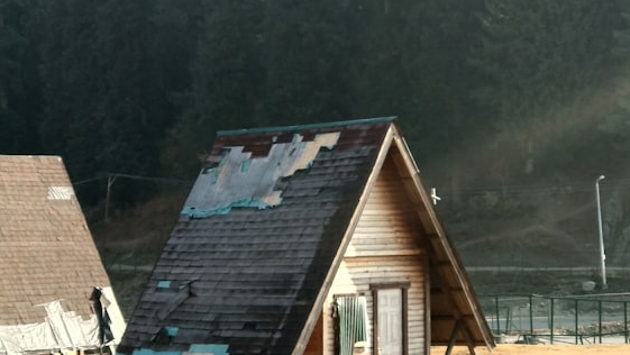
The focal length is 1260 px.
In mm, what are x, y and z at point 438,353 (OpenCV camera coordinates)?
(3573, 5084, 36485)

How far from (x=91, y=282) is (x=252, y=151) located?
28.0 feet

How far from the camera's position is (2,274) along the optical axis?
31043mm

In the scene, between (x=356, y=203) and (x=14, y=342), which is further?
(x=14, y=342)

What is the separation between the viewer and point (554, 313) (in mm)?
60283

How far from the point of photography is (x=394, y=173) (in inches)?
1004

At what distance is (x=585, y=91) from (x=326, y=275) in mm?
54650

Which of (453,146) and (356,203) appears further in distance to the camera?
(453,146)

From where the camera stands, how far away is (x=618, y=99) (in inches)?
2854

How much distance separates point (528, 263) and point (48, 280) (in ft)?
147

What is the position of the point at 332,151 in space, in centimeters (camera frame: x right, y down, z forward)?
(35, -52, 2510)

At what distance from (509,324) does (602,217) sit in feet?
83.5

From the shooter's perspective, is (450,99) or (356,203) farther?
(450,99)

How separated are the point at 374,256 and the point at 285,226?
196 centimetres

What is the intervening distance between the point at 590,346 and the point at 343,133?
1972 cm

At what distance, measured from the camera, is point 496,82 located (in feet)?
256

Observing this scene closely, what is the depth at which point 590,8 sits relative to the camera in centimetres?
7596

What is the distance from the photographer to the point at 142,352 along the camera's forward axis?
2340cm

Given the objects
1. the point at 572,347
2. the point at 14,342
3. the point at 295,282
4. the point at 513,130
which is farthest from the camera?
the point at 513,130

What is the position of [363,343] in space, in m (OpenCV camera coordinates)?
(0.93, 3.20, 24.35)

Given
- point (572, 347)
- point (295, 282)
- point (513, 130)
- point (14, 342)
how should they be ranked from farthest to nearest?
point (513, 130) > point (572, 347) > point (14, 342) > point (295, 282)

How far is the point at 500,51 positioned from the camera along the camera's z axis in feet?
254

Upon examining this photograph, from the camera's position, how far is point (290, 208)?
80.7 feet
